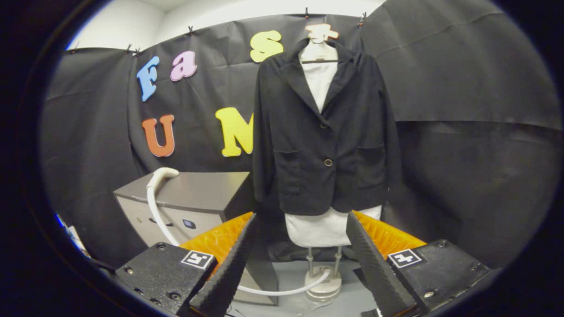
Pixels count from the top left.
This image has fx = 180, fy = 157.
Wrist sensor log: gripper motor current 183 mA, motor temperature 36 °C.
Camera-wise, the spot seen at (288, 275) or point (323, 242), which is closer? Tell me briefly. point (323, 242)
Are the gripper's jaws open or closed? The gripper's jaws are open.
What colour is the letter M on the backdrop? Yellow
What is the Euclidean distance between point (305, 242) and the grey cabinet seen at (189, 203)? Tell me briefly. Estimated: 47.3cm.
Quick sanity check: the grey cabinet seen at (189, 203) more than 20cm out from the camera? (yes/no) Yes
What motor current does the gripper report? The gripper motor current is 183 mA.
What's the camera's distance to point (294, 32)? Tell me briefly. 80.0cm.
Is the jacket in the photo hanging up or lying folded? The jacket is hanging up.
